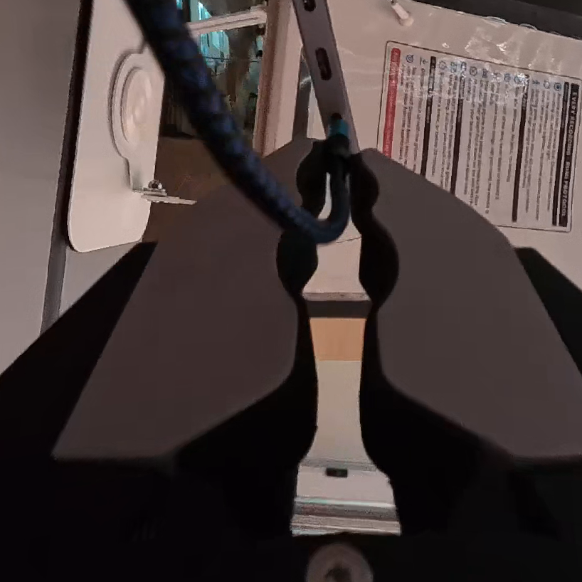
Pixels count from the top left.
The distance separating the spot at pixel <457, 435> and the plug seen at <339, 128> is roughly 9 centimetres.
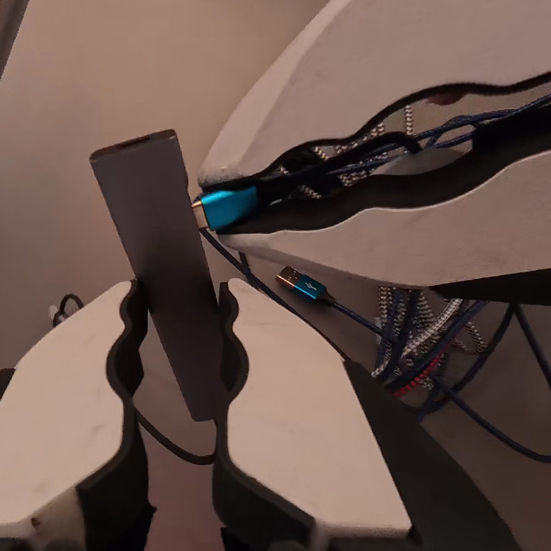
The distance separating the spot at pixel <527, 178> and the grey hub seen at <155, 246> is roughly 8 centimetres.
